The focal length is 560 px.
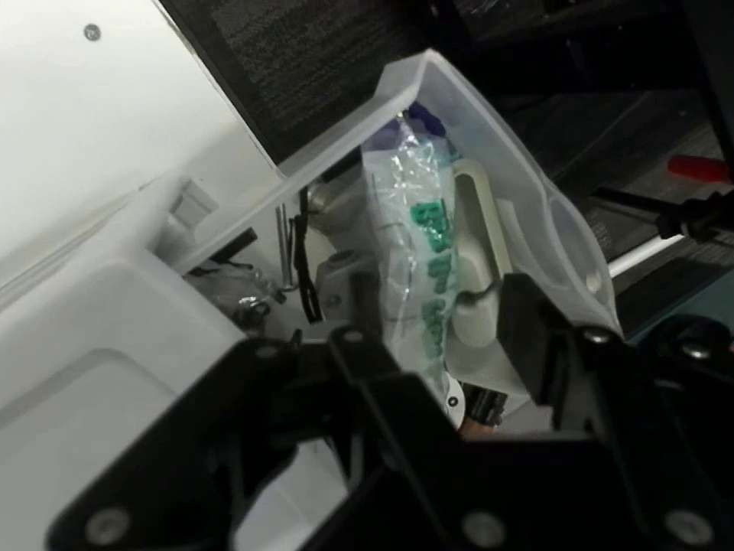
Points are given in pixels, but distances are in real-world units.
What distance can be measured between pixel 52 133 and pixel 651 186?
1.270 meters

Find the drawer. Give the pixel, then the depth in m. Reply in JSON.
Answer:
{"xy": [509, 141], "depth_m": 0.169}

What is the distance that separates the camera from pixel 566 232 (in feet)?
0.619

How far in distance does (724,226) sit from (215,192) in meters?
0.413

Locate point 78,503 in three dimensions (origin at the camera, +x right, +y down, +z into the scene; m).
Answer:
(-0.041, 0.032, 0.077)

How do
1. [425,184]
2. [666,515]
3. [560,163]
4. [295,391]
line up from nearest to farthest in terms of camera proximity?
1. [666,515]
2. [295,391]
3. [425,184]
4. [560,163]

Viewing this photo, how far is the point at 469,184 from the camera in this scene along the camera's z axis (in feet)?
0.642

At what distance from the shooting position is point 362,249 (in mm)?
211

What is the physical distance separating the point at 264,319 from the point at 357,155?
0.225ft

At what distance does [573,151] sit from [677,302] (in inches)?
15.08

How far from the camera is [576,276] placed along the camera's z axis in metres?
0.193

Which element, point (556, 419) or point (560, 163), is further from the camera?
point (560, 163)

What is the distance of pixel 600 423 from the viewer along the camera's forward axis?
93mm

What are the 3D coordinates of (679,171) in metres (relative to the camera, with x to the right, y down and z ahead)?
(0.328, -0.110, 0.606)

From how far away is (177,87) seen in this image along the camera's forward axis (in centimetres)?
28.5

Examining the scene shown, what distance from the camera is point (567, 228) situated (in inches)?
7.38

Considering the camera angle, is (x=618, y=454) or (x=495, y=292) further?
(x=495, y=292)

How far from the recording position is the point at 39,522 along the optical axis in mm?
162
